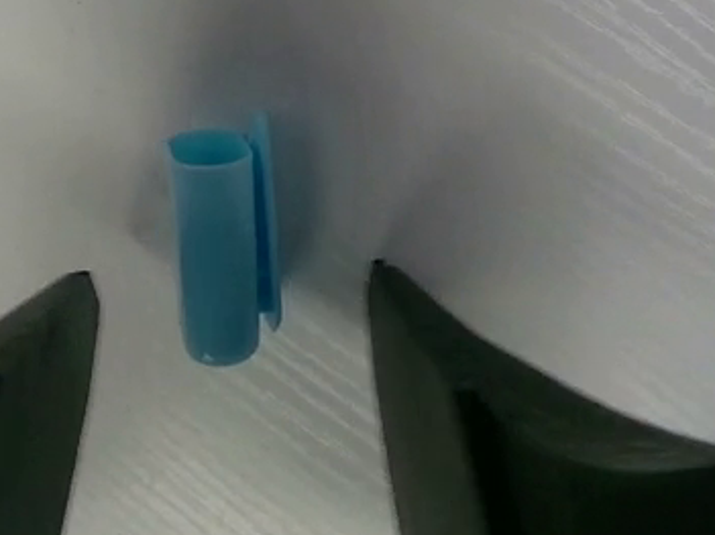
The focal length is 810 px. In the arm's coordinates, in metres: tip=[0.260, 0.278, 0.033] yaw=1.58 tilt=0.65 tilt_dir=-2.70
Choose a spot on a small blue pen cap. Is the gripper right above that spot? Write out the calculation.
Small blue pen cap: pixel (221, 247)
Where the gripper would land: (232, 284)
Offset right in the image ~ 0.000 m
Offset up in the image ~ 0.011 m
Image right, in the arm's axes = (cos(yaw), sin(yaw)) = (cos(1.58), sin(1.58)) = (-0.009, 1.000)
Image up, in the arm's axes = (-sin(yaw), cos(yaw)) = (-1.000, -0.009)
Move = offset right * image right + offset up * image up = 0.000 * (-0.009, 1.000) + 0.011 * (-1.000, -0.009) = (-0.011, 0.000) m
New position = tip + move = (0.260, 0.278) + (-0.011, 0.000) = (0.249, 0.278) m
Distance to move = sqrt((-0.011)**2 + 0.000**2) = 0.011 m
Lined up (within 0.02 m)? 0.011 < 0.02, so yes
